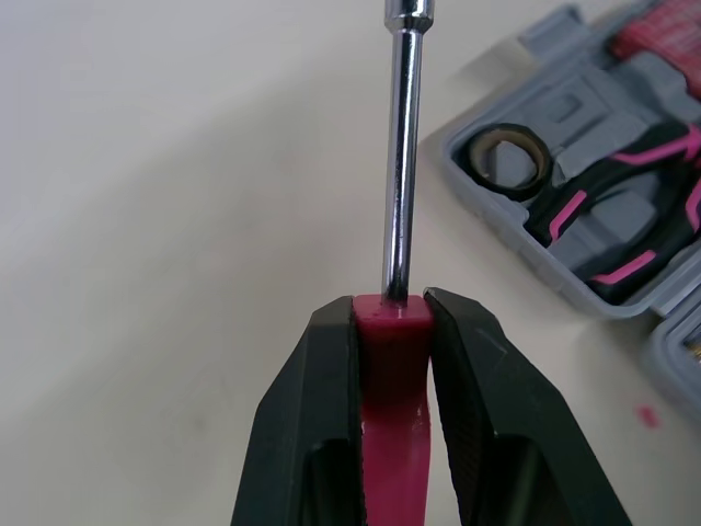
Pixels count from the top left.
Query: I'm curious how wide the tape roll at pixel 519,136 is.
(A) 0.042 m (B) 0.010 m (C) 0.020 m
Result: (A)
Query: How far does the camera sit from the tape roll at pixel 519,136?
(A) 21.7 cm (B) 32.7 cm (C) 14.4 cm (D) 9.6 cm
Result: (A)
